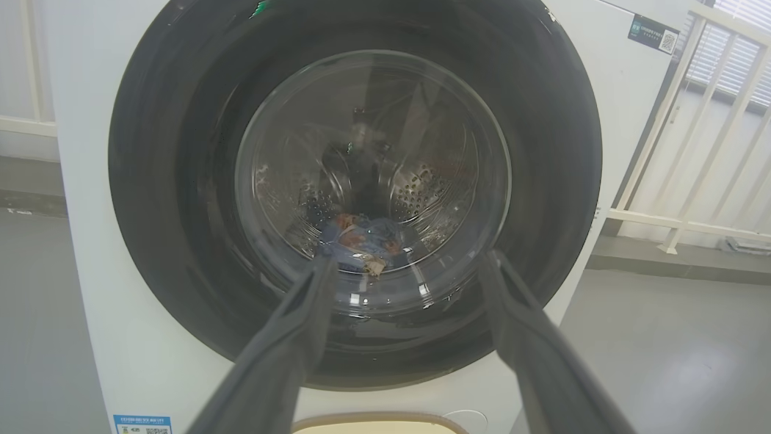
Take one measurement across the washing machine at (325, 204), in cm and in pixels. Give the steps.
Actual size: about 58.0 cm
Opposite edges: (67, 204), (609, 204)
Apparent size = 609 - 67 = 542 px
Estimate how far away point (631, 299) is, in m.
1.23
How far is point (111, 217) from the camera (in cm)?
33.3
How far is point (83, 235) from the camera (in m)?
0.34
